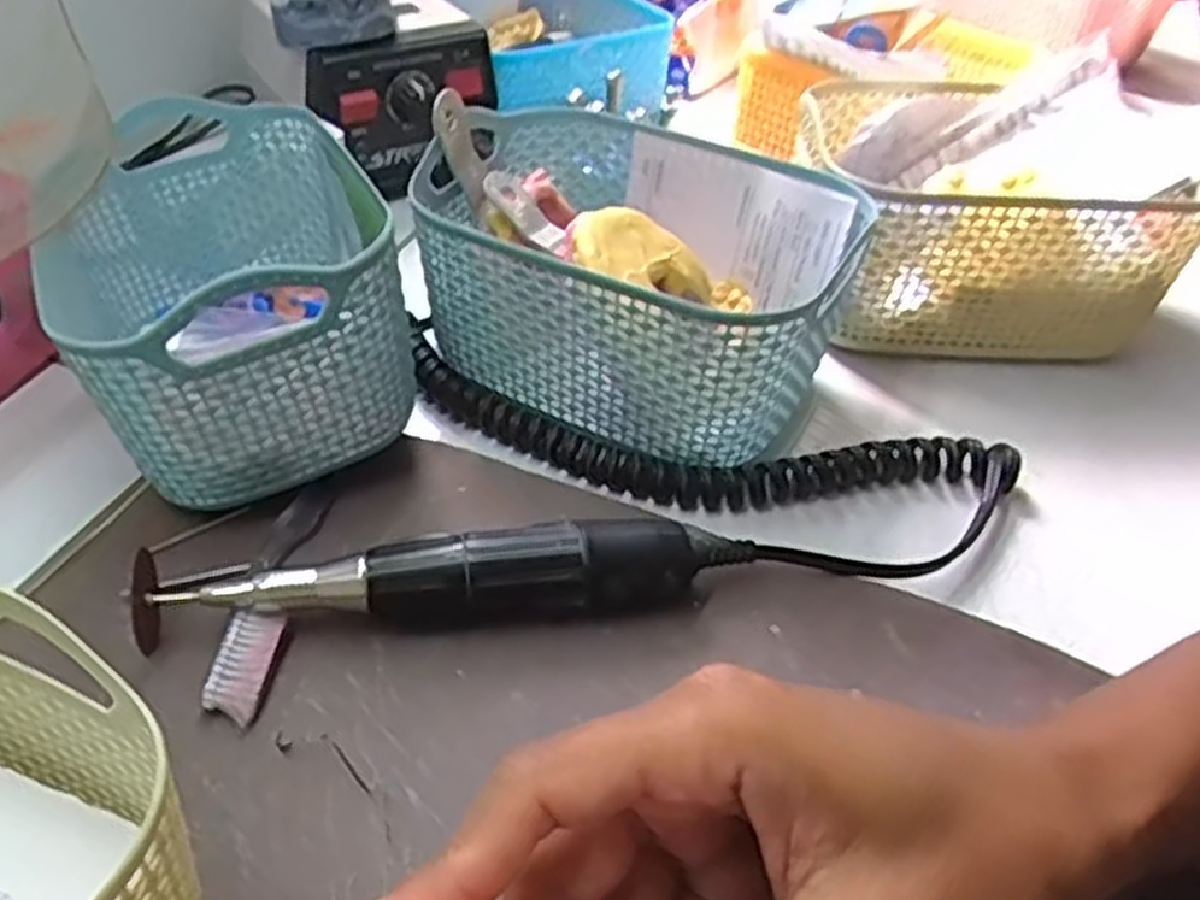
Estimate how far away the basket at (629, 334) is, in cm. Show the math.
Endpoints: (408, 198), (839, 321)
Real size ≈ 18.5 cm
Apparent size = √((839 − 408)² + (321 − 198)²) = 448 px
Focal length ≈ 970 px
Depth = focal length × real size / apparent size = 970 × 18.5 / 448 = 40.1 cm
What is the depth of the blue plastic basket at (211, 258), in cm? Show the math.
Endpoints: (211, 99), (211, 512)
Real size ≈ 16.1 cm
Apparent size = 512 − 99 = 413 px
Depth = focal length × real size / apparent size = 970 × 16.1 / 413 = 37.8 cm
